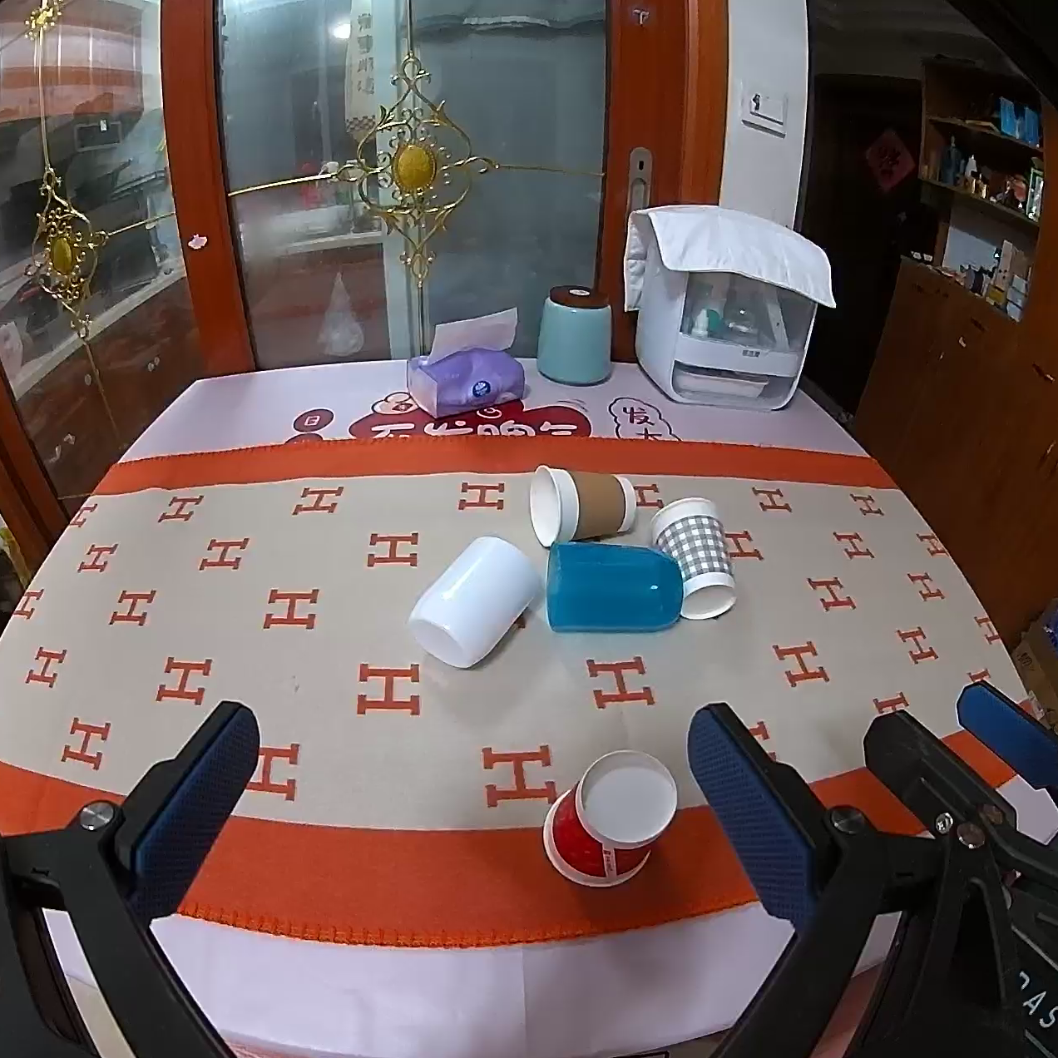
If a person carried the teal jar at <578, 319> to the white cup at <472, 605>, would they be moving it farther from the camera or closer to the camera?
closer

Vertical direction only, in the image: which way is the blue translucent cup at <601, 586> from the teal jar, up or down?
down

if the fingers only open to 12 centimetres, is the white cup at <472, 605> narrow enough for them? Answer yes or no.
yes

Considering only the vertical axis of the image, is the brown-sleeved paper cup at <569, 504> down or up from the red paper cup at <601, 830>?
up

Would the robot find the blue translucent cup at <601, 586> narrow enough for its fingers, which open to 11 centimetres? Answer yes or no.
yes

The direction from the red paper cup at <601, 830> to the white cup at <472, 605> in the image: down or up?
up

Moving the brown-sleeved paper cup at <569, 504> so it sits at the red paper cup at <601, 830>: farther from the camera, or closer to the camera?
closer

